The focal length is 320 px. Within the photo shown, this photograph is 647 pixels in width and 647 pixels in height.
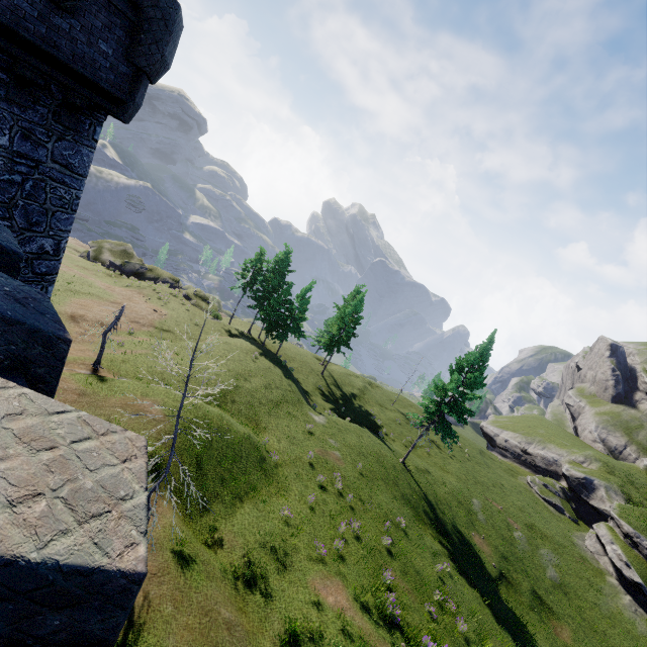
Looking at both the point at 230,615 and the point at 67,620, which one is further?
the point at 230,615

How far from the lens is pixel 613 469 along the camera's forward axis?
43.8m

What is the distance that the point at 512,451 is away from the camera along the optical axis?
52.6m

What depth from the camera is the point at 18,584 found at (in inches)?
69.3

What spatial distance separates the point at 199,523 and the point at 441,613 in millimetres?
14305

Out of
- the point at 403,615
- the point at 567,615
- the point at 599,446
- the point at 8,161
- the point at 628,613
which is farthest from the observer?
the point at 599,446

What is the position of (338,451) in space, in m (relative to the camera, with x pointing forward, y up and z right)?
(26.78, -10.59, 1.21)

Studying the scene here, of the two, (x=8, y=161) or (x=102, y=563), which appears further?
(x=8, y=161)

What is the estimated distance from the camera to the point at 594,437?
55.8m

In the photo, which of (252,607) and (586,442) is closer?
(252,607)

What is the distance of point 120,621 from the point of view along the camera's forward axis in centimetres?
225

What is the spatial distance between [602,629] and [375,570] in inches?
1001

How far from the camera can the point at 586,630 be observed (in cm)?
2627

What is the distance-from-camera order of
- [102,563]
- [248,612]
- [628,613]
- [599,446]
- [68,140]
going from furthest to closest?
[599,446] > [628,613] > [248,612] > [68,140] > [102,563]

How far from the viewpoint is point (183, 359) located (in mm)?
27969

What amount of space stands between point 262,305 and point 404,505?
2899 cm

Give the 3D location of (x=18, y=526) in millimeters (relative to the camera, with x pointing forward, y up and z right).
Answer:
(1823, -1142, -1718)

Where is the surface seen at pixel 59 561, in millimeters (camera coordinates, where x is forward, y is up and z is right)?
(1854, -1364, -1515)

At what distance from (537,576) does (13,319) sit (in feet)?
133

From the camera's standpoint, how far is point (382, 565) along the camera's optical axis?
18.2 m

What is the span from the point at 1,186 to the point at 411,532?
27769mm

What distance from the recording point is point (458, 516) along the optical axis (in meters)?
30.0

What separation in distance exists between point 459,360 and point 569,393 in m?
55.5
